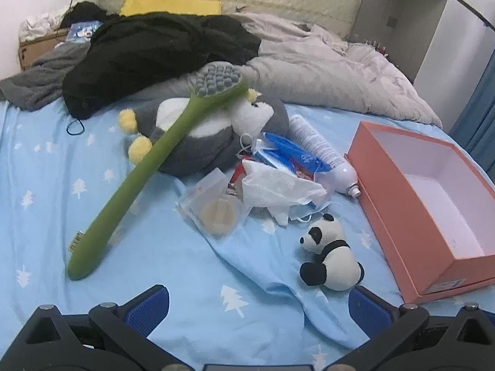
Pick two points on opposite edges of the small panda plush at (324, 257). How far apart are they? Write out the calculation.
Real span ~ 9.5 cm
Edges: (309, 228), (341, 290)
Span in pixels = sqrt((341 - 309)**2 + (290 - 228)**2) = 70 px
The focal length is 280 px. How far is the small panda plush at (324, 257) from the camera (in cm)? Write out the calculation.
Distance from the camera = focal length * real span / span in pixels = 280 * 9.5 / 70 = 38.0 cm
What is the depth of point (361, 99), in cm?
74.5
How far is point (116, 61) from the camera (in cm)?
49.6
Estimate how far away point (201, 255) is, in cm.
37.8
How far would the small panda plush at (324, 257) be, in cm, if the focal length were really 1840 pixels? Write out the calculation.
Distance from the camera = focal length * real span / span in pixels = 1840 * 9.5 / 70 = 249.7 cm
